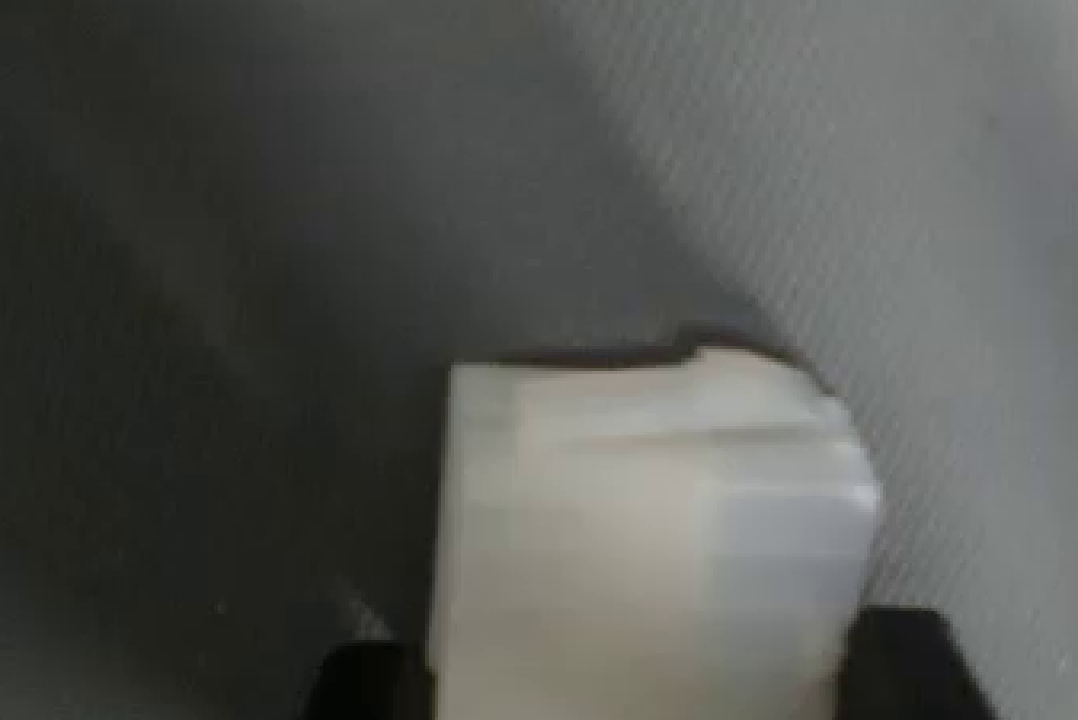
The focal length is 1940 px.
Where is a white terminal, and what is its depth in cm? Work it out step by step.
Position in the image: (657, 529)
Edges: (440, 578), (865, 585)
Span in the image = √((865 − 440)² + (585 − 578)²) = 425 px
Actual span ≈ 2.5 cm
Distance = focal length × actual span / span in the image = 1940 × 2.5 / 425 = 11.4 cm
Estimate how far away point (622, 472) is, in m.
0.111
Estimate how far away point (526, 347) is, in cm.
11.4
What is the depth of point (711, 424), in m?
0.112
